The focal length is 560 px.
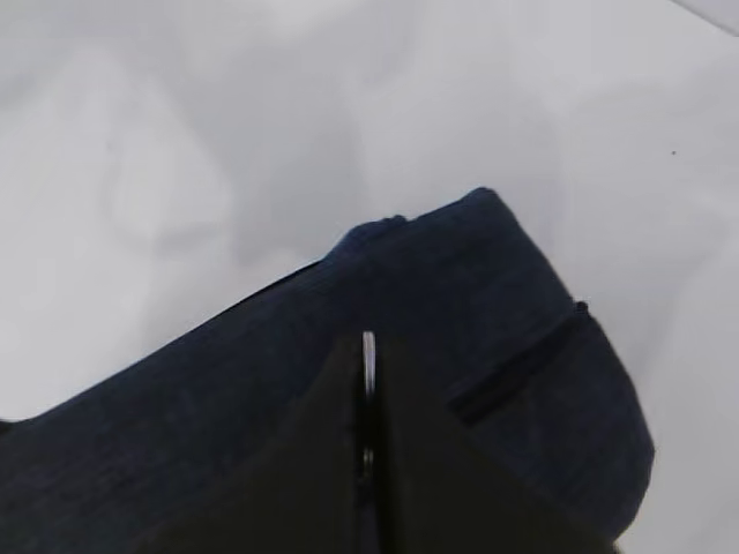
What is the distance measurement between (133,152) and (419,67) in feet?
0.72

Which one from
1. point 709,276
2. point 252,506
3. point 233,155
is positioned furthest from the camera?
point 233,155

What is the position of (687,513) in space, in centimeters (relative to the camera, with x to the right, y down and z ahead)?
(16.6, 13.6, 30.1)

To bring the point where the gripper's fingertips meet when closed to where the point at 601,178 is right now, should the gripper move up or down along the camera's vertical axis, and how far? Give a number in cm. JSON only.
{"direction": "up", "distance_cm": 7.4}

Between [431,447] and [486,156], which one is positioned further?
[486,156]

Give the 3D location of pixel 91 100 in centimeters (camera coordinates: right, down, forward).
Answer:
(-21.7, -12.0, 44.3)

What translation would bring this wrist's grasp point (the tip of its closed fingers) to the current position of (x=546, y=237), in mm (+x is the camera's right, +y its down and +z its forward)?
(109, -37, 231)

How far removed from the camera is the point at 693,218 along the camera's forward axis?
33.9 centimetres

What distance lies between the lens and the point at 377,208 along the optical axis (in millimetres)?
377

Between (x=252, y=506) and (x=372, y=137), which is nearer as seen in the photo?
(x=252, y=506)

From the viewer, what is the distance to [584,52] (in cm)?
38.0

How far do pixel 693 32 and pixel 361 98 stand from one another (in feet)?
0.72

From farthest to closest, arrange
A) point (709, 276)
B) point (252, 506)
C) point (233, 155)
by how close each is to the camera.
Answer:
point (233, 155) > point (709, 276) > point (252, 506)

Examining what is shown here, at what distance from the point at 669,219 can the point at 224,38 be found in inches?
13.32

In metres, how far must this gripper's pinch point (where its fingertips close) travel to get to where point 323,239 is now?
0.26

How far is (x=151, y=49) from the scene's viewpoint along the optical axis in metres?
0.45

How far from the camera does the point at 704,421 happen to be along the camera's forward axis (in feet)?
1.01

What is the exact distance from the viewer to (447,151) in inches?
14.91

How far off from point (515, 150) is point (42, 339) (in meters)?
0.35

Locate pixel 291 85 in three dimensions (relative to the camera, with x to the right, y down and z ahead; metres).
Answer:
(-0.059, -0.124, 0.415)

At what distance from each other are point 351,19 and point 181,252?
210 millimetres

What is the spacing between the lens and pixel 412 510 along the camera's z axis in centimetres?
6.3

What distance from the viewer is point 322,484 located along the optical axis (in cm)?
6.9

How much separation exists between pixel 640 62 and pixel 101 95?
1.282ft

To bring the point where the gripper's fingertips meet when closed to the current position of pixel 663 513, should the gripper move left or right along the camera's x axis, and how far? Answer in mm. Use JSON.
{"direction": "right", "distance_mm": 156}

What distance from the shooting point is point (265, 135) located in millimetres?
407
